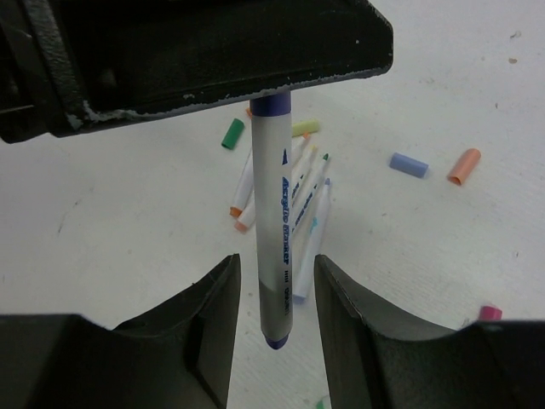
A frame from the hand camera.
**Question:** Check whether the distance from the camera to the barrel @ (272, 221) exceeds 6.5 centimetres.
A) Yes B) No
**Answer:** A

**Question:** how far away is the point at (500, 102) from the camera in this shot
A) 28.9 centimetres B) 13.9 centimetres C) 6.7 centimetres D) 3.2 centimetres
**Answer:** A

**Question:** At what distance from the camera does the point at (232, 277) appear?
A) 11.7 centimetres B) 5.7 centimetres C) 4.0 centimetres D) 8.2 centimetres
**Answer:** A

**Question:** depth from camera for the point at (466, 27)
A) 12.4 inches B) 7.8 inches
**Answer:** A

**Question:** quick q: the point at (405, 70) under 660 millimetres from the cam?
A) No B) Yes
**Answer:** B

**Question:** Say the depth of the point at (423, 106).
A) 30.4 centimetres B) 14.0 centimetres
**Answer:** A

